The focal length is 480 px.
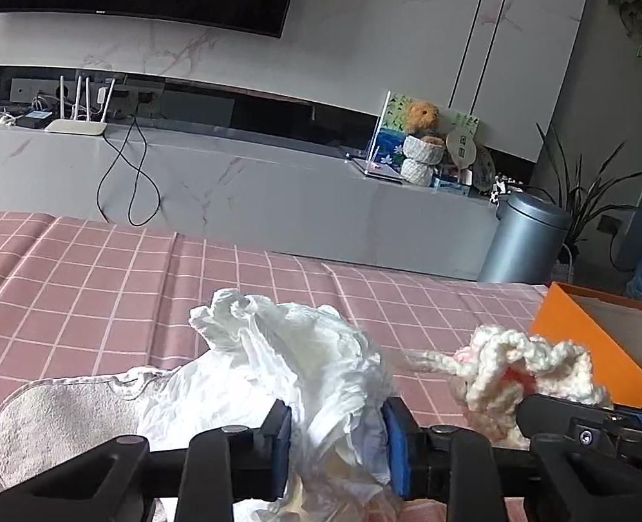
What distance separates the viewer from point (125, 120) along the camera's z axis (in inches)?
56.11

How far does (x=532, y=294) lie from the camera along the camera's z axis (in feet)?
2.082

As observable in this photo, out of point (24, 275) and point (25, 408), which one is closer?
point (25, 408)

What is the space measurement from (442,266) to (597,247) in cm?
102.6

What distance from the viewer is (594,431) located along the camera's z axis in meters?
0.116

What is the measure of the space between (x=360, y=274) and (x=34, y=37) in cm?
148.4

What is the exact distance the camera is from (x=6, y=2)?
1135 mm

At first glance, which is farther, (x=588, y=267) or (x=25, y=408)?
(x=588, y=267)

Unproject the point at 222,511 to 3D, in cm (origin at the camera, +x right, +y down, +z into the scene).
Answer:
(-1.5, 3.8, 6.5)

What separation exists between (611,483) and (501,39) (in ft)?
6.070

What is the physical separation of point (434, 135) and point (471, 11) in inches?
19.50

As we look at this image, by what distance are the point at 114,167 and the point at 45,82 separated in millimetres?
470

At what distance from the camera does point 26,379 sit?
280 millimetres

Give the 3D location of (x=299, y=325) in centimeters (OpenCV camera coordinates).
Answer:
(-0.7, 2.0, 15.1)

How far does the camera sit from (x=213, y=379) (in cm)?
15.0

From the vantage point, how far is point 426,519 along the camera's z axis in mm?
254

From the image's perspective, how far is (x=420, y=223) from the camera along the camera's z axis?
5.219 ft

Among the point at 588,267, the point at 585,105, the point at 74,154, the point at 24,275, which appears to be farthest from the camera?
the point at 588,267

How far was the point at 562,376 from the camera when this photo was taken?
0.155 meters

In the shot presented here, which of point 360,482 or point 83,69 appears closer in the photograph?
point 360,482

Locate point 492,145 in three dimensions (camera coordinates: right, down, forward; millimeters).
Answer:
(666, -460, 1764)

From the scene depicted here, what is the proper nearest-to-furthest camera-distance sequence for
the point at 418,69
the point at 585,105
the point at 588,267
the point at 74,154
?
the point at 74,154, the point at 418,69, the point at 585,105, the point at 588,267

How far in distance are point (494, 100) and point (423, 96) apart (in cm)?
29.5
